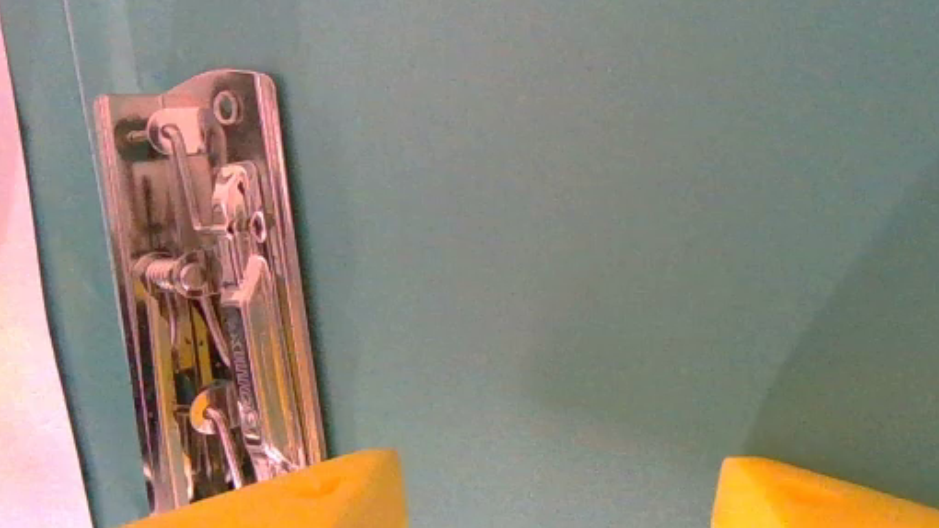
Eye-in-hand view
1. Pushing the files at x=579, y=131 in a straight line until it touches the metal fastener at x=201, y=287: which way does the files at x=579, y=131 travel in the camera's view, left or right?
(A) right
(B) left
B
2. If every pixel's x is replaced by the image width minus x, which side of the metal fastener at x=201, y=287 does the files at x=579, y=131 land on, right or left?
(A) right
(B) left
B
3. If you spun the picture half a turn, which of the metal fastener at x=201, y=287 or the files at x=579, y=131 would sit lower in the frame?
(A) the metal fastener
(B) the files
B
